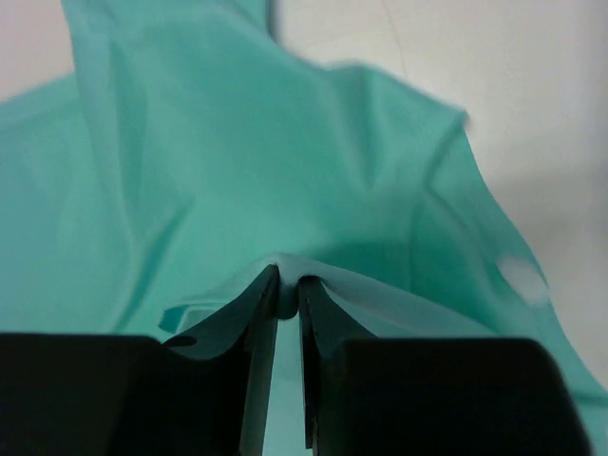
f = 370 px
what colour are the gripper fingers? The gripper fingers are black.
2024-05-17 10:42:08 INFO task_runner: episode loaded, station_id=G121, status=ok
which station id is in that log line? The station id is G121.
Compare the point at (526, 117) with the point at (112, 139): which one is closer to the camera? The point at (526, 117)
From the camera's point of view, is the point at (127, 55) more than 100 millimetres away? Yes
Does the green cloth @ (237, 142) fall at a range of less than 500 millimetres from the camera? Yes
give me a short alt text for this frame A dark two-jaw gripper pinching a fold of cloth above a pale surface.
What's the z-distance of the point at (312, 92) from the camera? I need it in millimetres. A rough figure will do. About 224 millimetres
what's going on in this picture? A wrist camera view shows two black gripper fingers holding up a fold of fabric, with the rest of it spread loosely over a light surface.
